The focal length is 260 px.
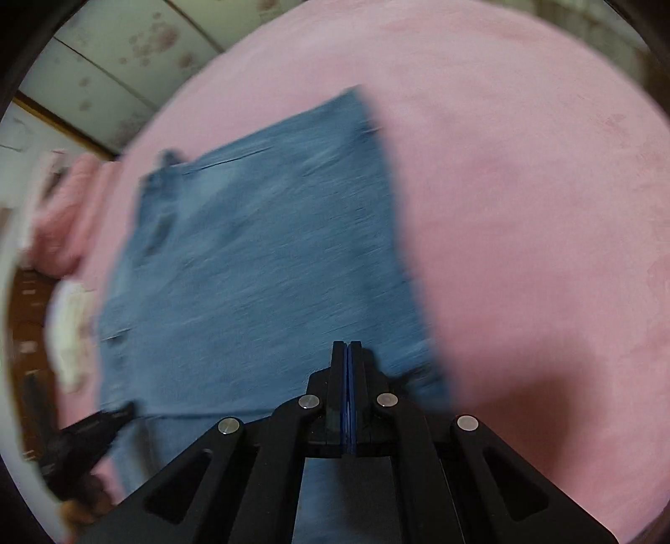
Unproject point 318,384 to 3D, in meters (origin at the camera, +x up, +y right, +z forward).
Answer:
(-0.037, -0.008, 0.088)

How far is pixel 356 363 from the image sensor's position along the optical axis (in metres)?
0.10

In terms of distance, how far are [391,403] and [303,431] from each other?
28mm

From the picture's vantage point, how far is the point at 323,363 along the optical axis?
131 mm

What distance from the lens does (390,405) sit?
7.1 cm

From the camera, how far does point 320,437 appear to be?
0.06 meters

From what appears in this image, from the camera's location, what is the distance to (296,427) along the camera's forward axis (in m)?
0.06

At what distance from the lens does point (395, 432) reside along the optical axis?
62 millimetres

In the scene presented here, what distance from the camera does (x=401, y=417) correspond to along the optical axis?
0.214 feet

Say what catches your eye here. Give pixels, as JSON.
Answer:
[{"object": "bed", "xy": [523, 209]}, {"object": "jacket", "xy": [251, 272]}]

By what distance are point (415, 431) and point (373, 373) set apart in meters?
0.04

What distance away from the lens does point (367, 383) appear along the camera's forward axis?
8.8 centimetres

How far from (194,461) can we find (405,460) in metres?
0.06

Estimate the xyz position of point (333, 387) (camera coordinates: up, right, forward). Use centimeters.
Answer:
(-3.7, -0.2, 8.4)
